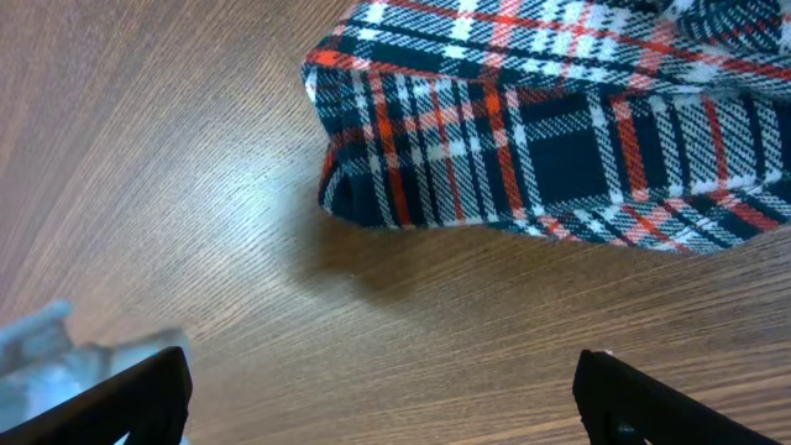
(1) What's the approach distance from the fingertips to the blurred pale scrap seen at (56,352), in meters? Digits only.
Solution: 0.221
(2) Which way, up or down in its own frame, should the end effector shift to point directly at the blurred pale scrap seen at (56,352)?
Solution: down
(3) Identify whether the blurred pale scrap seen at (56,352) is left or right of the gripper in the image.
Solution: left
